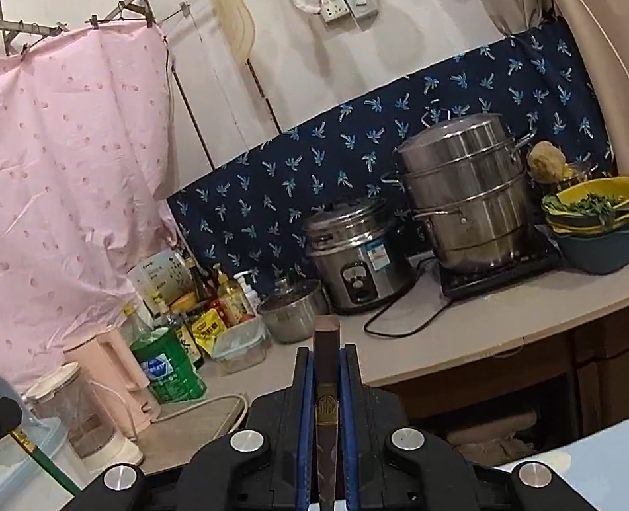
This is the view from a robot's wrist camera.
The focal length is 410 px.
Range to point (x=494, y=426)?

104.8 cm

Range to point (x=333, y=44)?

121.3 cm

Range to point (x=381, y=310)?

99.7 cm

Range to point (x=482, y=131)?

77.0 cm

Range to point (x=624, y=363)?

70.5 cm

Range to point (x=261, y=187)?

130.2 cm

